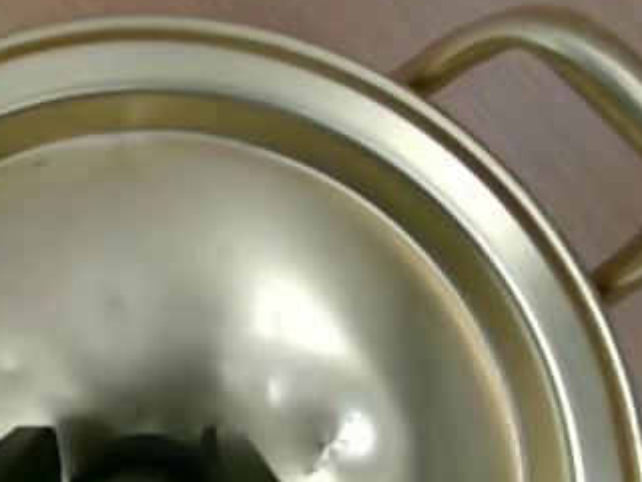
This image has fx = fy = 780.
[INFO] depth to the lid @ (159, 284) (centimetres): 13.7
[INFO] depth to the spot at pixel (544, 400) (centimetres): 14.3
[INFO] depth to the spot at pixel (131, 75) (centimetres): 13.5
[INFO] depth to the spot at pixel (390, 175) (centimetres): 14.1
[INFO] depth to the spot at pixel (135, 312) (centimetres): 13.6
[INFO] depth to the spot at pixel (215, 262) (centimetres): 13.8
